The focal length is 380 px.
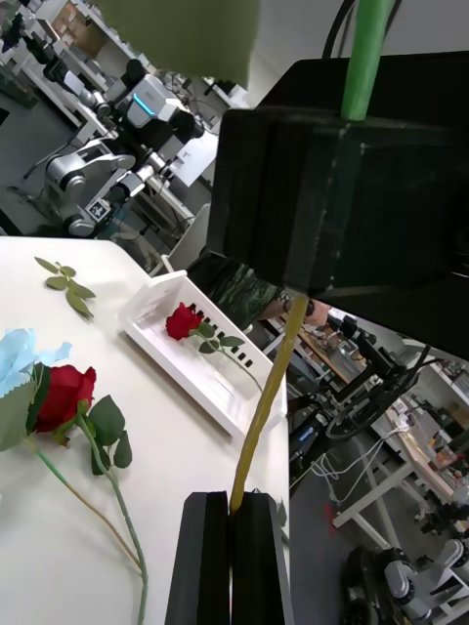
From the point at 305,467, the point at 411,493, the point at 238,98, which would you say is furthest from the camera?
the point at 238,98

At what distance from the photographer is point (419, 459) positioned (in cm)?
253.1

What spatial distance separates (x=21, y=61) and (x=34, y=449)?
572.5cm

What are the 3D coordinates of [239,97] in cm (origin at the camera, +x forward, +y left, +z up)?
(556.4, -11.0, 315.9)

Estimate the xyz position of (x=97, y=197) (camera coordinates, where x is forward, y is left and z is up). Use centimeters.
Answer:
(213.5, 75.5, 64.5)

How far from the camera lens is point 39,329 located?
0.557 metres

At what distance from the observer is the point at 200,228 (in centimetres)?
157.8

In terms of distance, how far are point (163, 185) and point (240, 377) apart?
237.2 centimetres

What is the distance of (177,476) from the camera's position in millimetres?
548

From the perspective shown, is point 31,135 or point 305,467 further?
point 31,135

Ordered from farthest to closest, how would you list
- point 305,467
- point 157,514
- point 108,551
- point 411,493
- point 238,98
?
point 238,98
point 411,493
point 305,467
point 157,514
point 108,551

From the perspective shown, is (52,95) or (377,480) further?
(52,95)

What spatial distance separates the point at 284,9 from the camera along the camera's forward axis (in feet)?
13.767

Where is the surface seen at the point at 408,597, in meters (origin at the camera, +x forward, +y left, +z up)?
(1.936, -0.902, -1.456)

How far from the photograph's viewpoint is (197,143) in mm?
2788

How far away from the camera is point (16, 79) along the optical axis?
4347 mm

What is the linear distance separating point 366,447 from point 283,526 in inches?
160.23

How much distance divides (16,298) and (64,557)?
37.2cm

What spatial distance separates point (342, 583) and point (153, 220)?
10.101 feet

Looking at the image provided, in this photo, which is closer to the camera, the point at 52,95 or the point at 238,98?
the point at 52,95

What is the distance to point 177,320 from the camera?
0.846 m

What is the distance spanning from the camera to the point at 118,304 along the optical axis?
0.815m

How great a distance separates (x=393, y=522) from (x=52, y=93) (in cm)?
628.1
